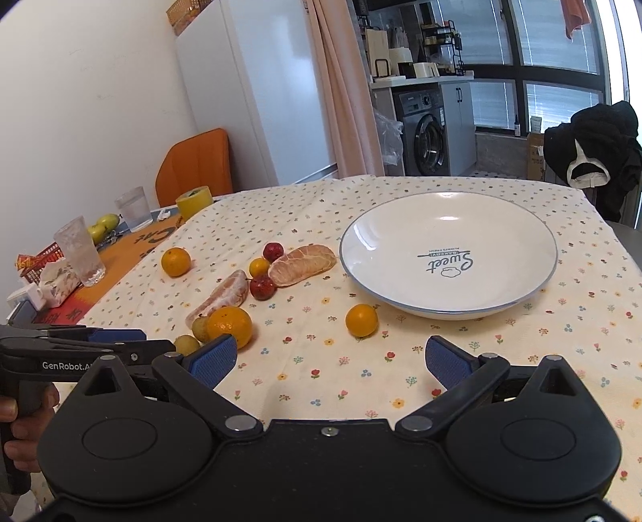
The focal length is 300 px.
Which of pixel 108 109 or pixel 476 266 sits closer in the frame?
pixel 476 266

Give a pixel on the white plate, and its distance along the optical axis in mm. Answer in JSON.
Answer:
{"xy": [447, 251], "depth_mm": 295}

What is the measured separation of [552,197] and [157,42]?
164.3 centimetres

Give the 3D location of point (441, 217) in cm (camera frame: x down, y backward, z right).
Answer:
(-5.6, -33.0, 12.9)

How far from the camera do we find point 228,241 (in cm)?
44.2

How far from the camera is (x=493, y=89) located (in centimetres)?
205.5

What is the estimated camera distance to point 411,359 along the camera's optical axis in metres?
0.203

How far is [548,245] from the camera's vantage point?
0.713ft

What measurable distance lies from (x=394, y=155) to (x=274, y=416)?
152.8 centimetres

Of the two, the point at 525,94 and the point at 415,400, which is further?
the point at 525,94

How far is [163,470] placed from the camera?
0.122 ft

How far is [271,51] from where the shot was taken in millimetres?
891

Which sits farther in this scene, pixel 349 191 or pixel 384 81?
pixel 384 81

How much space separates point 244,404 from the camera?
0.646 ft

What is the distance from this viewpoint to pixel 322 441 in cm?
5.2

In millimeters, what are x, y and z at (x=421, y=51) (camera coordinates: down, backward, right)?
(-1968, -2151, 842)

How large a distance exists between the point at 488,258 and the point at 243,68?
3.316 ft

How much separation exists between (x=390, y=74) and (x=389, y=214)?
66.40 inches
